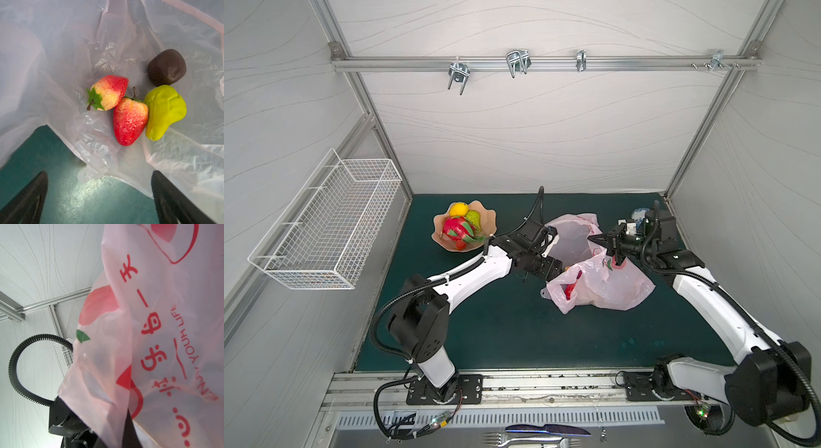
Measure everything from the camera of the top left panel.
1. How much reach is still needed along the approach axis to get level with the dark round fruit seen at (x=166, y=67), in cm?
16.6 centimeters
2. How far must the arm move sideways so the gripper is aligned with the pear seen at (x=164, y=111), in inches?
right by 4.2 inches
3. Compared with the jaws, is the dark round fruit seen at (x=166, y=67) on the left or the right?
right
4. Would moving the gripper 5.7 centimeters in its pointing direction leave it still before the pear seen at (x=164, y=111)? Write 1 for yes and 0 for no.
1
